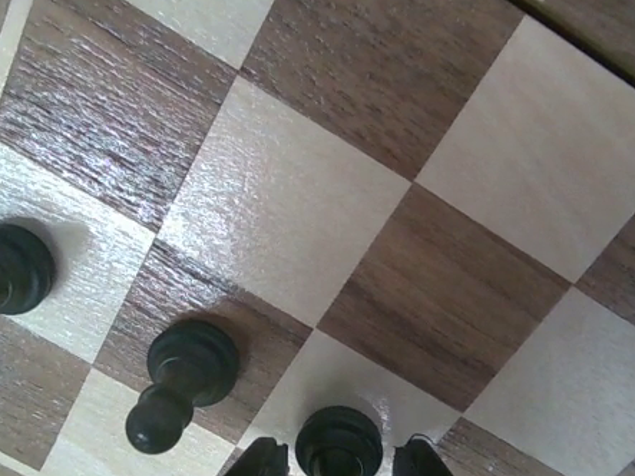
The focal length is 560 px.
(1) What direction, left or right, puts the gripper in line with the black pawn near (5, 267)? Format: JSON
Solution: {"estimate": "left"}
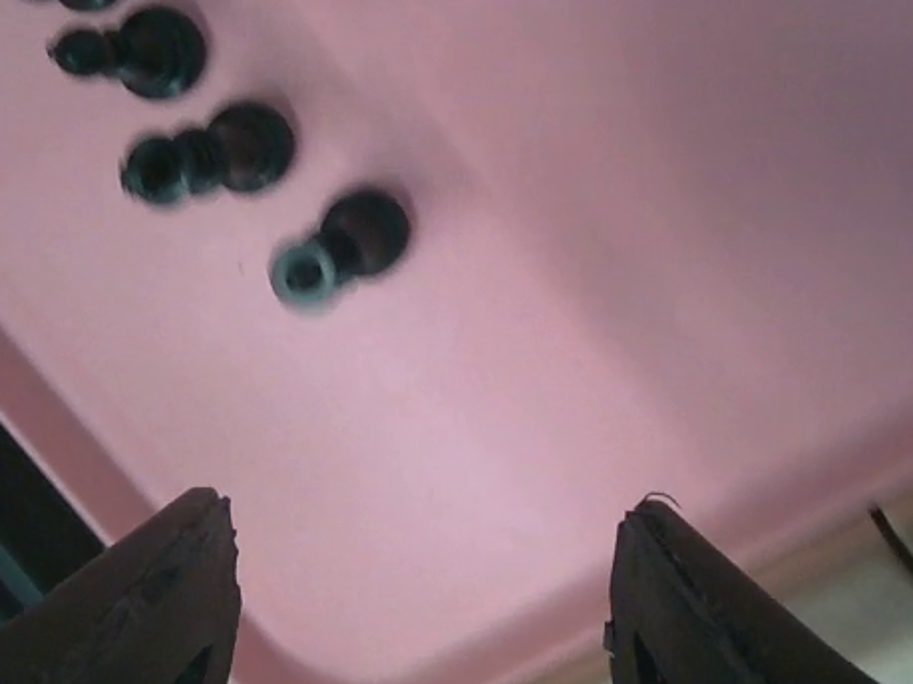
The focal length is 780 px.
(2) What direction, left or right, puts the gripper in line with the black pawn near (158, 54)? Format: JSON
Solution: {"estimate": "left"}
